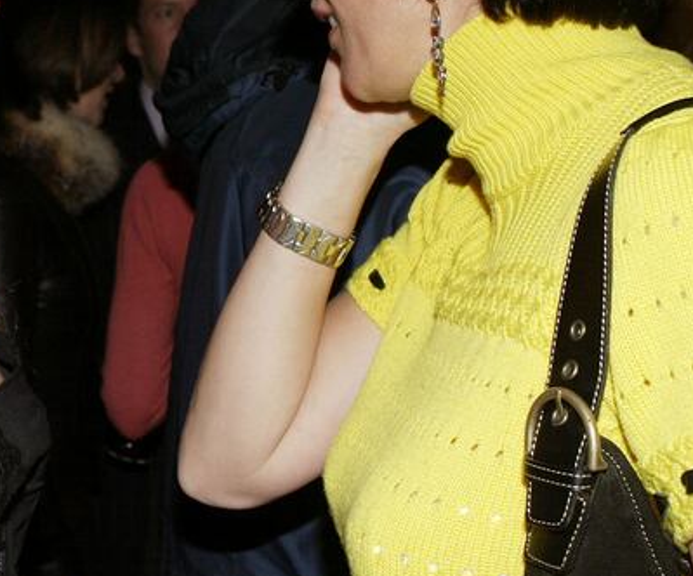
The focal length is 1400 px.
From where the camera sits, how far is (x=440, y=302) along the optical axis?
1.40 m

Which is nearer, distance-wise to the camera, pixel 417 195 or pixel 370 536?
pixel 370 536

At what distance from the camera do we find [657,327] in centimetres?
108

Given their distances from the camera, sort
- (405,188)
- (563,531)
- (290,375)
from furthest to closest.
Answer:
(405,188) → (290,375) → (563,531)

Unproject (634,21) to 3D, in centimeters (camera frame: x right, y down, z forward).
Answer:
(28, -26, 138)

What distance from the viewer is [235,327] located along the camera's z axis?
64.6 inches

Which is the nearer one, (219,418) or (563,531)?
(563,531)

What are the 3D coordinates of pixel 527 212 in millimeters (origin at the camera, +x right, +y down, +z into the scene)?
(163, -69, 1285)

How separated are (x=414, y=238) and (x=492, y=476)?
48 centimetres

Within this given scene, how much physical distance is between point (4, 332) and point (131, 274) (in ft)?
4.01

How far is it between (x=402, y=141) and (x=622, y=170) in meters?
0.88

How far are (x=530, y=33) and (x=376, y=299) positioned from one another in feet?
1.34

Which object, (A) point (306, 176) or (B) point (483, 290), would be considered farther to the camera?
(A) point (306, 176)

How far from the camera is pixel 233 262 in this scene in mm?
2086

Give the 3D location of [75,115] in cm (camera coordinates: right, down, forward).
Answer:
(-66, -42, 334)

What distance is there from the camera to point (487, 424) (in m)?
1.21

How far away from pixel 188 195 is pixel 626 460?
192 centimetres

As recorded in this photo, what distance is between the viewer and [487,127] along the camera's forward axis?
136 cm

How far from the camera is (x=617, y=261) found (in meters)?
1.11

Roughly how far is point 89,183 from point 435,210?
1710 millimetres

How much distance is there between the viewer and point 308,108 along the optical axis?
2066 mm

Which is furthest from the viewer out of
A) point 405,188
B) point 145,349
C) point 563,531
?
point 145,349

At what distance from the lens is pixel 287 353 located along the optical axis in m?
1.62
